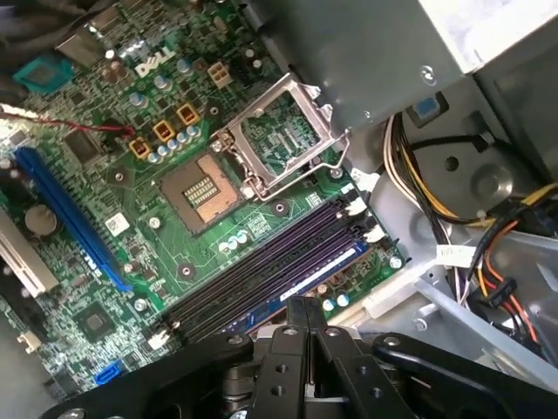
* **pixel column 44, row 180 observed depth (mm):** 210
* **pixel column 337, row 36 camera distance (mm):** 132
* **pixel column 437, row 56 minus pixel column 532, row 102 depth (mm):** -114
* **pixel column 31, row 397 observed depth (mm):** 215
